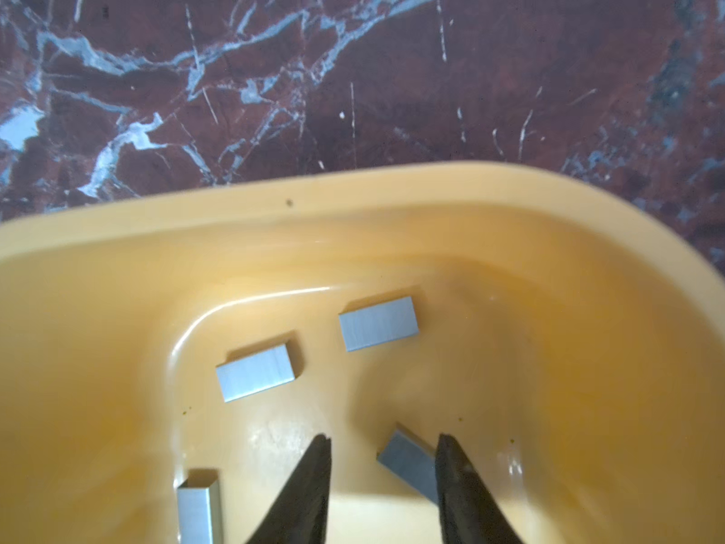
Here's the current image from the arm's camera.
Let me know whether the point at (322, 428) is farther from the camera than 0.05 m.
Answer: yes
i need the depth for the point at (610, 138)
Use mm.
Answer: Looks like 103 mm.
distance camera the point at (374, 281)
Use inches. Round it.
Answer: It's 4 in away.
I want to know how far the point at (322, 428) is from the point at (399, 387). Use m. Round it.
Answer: Best guess: 0.03 m.
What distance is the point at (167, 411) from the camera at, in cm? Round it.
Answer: Looks like 12 cm.
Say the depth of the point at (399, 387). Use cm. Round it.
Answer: Looks like 11 cm.
